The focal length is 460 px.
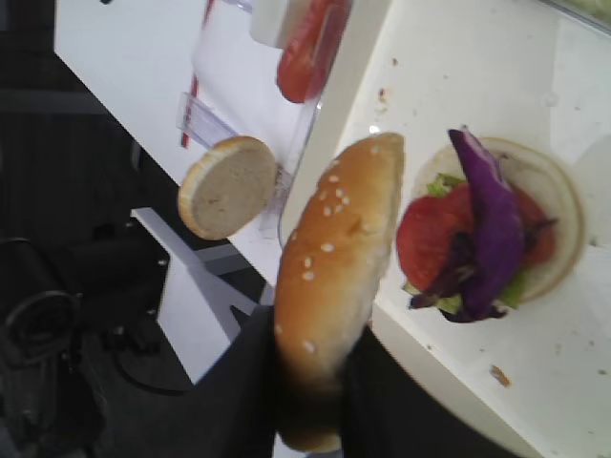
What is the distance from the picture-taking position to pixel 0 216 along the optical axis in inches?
136.68

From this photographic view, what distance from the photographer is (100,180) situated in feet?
7.950

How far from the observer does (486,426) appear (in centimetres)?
28.0

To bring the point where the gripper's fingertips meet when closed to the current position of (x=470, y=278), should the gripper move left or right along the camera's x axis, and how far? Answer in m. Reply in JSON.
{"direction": "right", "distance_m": 0.081}

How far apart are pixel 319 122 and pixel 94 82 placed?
42.5 centimetres

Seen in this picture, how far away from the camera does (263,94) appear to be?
1.275ft

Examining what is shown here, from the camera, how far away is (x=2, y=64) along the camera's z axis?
8.179 feet

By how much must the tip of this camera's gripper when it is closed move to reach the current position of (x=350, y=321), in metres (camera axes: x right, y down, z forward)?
(0.008, -0.013, -0.031)

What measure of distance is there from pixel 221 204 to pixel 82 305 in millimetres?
195

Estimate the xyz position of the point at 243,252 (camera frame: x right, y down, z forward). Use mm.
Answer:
(-62, 36, 449)

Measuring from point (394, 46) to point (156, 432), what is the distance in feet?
0.921

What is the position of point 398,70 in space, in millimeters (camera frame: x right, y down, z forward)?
(58, -92, 298)

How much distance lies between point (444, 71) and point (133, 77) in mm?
395

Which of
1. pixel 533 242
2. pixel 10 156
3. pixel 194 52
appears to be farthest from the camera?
pixel 10 156

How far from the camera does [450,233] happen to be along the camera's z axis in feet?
0.824

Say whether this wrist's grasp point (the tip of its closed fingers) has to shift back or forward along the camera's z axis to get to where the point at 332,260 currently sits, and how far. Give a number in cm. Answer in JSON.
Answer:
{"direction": "back", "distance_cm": 2.9}

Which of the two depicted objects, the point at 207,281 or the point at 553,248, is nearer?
the point at 553,248

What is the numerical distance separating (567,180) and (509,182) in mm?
26

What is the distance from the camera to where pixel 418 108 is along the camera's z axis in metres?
0.292

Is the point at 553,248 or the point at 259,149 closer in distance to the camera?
the point at 553,248

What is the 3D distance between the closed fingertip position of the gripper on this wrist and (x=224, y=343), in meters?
0.420

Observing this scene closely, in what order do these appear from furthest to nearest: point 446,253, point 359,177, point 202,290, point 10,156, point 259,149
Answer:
point 10,156
point 202,290
point 259,149
point 446,253
point 359,177

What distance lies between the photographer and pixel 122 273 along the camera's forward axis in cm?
47.6

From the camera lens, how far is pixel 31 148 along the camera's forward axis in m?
3.053

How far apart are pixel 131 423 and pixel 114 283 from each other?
8.507 feet

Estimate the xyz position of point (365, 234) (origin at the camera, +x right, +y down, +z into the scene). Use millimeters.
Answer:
(11, 4, 91)
